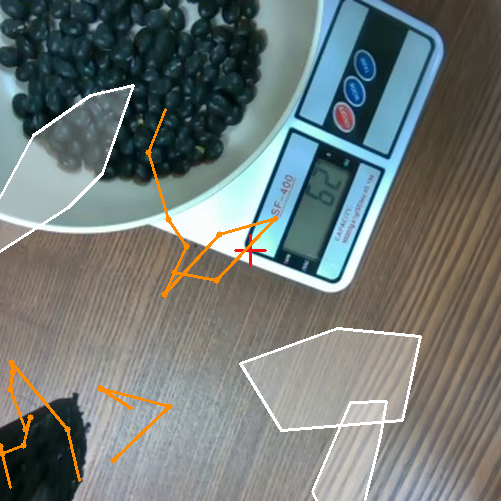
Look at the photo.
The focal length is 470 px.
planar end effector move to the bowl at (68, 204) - 3.9 in to the left; 0.4 in up.
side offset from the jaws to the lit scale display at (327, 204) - 0.3 in to the right.
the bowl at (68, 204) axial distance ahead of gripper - 4.3 in.
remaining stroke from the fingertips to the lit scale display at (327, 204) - 6.7 in.
